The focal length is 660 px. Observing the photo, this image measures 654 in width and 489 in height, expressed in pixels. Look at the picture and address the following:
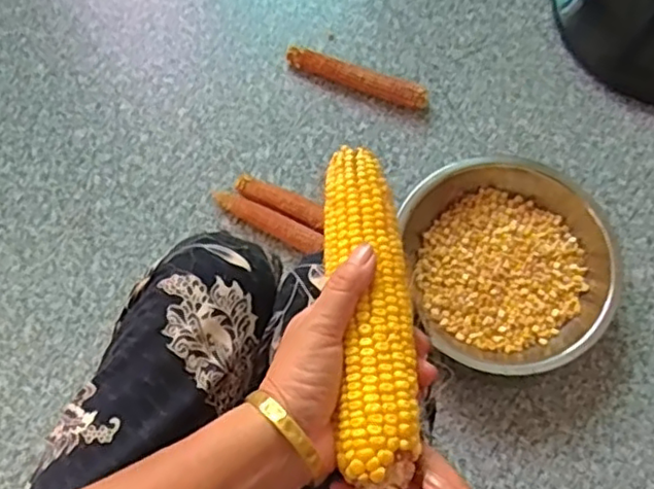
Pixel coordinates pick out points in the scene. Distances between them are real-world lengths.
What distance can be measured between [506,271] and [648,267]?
204 millimetres

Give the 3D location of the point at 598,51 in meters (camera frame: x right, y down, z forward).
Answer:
(0.491, -0.348, 1.196)

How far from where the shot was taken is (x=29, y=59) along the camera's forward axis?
1042 mm

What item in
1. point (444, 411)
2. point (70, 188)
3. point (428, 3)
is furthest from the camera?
point (428, 3)

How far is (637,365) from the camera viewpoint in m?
0.852

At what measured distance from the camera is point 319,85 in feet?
3.329

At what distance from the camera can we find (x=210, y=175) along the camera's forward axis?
0.961 m

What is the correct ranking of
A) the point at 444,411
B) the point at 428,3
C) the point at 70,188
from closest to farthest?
1. the point at 444,411
2. the point at 70,188
3. the point at 428,3

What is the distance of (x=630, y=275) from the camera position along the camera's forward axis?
0.895 metres

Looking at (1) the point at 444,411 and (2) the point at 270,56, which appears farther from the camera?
(2) the point at 270,56

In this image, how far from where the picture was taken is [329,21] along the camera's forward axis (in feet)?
3.465

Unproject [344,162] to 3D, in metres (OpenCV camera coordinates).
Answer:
(0.011, -0.050, 0.405)

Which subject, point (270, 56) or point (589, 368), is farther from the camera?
point (270, 56)

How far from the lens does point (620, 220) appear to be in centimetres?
92.2

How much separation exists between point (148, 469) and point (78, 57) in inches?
34.93

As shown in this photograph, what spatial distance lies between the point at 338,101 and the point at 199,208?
10.43 inches

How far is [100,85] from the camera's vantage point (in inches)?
40.30

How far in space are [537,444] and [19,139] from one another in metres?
0.842

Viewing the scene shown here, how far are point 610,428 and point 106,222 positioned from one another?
724mm

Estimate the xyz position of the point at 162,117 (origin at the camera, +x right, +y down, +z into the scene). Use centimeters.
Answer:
(-24.8, -19.1, 99.8)

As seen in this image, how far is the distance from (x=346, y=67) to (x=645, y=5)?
0.553 metres

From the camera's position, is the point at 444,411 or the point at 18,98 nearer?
the point at 444,411

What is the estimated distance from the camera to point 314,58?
3.291 feet
